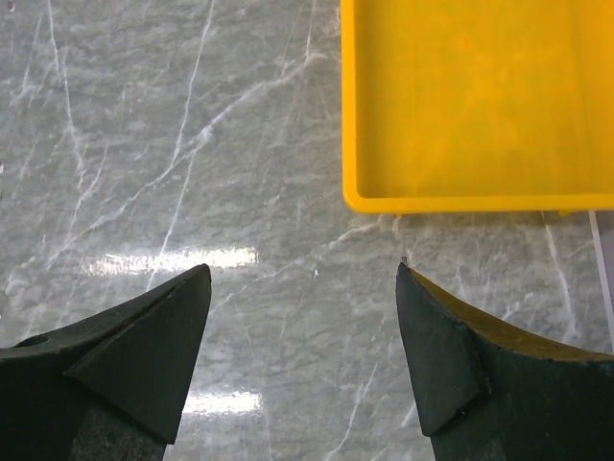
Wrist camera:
relative depth the point at 503,145 wrt the point at 451,199:
6.3 centimeters
the point at 193,32 depth:
41.6 centimeters
the point at 26,188 range from camera:
40.4 centimeters
the point at 232,369 behind the point at 474,328 (depth):
27.3 centimeters
3D dist the point at 503,145 to the point at 451,199:
11.3 centimeters
